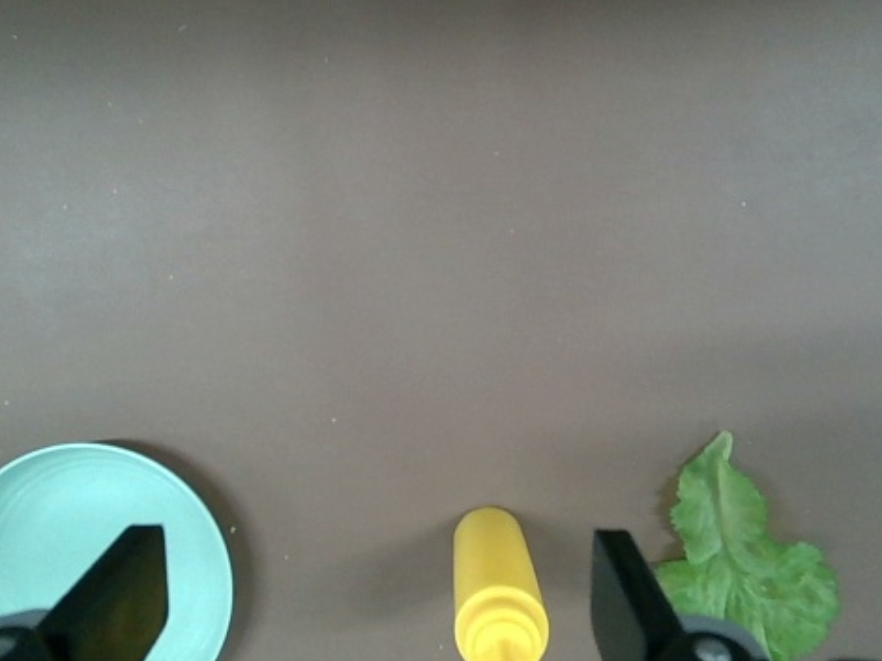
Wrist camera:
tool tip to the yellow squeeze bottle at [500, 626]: 22.2 cm
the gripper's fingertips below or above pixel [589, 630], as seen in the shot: above
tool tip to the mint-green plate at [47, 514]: 44.0 cm
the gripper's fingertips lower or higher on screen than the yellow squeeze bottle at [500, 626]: higher
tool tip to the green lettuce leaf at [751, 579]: 41.6 cm
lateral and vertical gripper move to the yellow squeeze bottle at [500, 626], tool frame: 4.5 cm to the right, 13.0 cm down
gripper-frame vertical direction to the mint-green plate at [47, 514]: down
